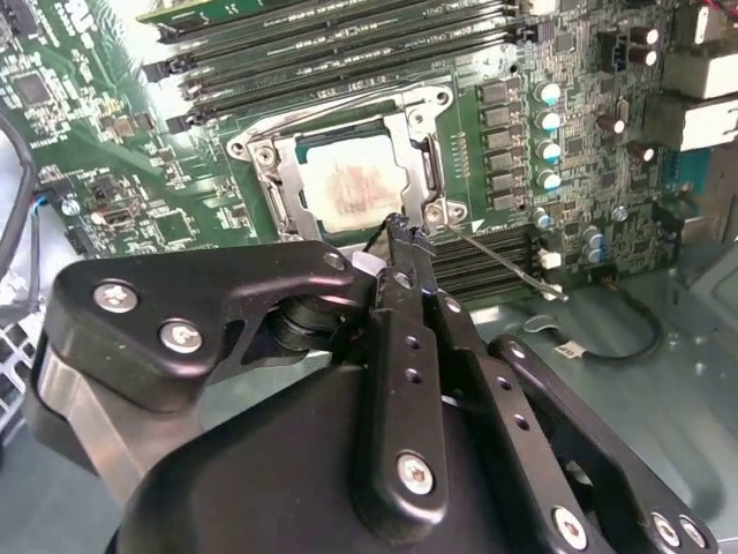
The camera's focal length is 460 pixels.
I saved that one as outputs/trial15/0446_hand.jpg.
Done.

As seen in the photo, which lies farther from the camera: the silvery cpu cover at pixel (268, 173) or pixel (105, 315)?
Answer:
The silvery cpu cover at pixel (268, 173).
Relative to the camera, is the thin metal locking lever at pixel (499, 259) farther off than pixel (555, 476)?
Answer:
Yes.
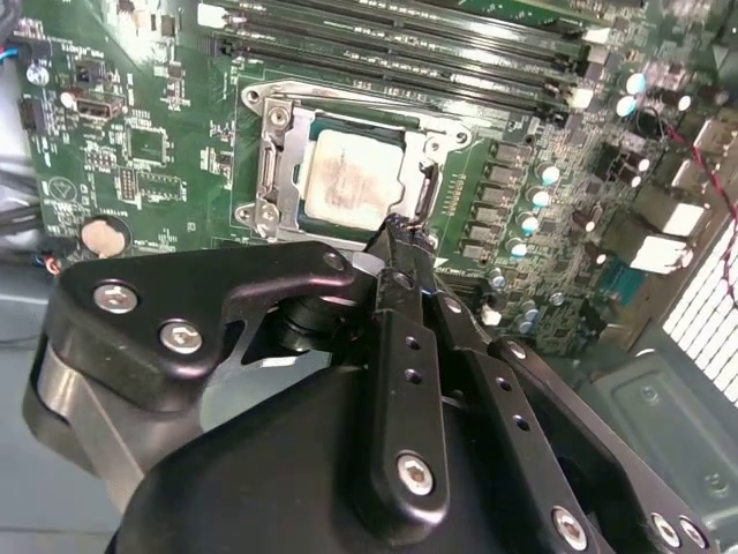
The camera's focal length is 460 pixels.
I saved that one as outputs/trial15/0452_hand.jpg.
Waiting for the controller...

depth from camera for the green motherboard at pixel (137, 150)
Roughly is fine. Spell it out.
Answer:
Twenty-one centimetres.
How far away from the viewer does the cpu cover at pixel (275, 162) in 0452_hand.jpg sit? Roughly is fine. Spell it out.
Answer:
Twenty-one centimetres.
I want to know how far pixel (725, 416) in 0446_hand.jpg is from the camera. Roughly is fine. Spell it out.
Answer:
Eighteen centimetres.
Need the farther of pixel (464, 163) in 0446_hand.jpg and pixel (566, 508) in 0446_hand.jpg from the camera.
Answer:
Pixel (464, 163) in 0446_hand.jpg.
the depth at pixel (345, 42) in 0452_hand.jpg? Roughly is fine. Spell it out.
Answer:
Eighteen centimetres.
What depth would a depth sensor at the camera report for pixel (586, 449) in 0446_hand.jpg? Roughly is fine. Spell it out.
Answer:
Nine centimetres.
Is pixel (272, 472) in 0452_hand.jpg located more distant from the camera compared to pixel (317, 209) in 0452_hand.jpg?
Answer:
No.
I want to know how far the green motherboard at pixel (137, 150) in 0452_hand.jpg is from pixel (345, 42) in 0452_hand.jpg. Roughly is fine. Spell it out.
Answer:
Ten centimetres.
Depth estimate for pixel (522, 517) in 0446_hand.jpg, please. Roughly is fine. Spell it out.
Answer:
Seven centimetres.
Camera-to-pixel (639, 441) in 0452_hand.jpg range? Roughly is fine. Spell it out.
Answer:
Twenty centimetres.
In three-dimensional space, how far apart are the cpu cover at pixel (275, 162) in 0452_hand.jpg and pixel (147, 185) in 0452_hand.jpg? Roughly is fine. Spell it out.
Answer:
Six centimetres.
